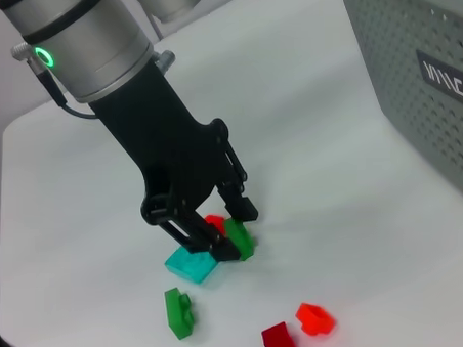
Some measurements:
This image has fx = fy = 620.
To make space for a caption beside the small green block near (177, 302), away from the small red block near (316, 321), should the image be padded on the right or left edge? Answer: left
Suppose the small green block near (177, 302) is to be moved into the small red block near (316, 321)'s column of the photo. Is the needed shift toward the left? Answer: no
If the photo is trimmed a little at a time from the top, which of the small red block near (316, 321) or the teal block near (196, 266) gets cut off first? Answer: the teal block
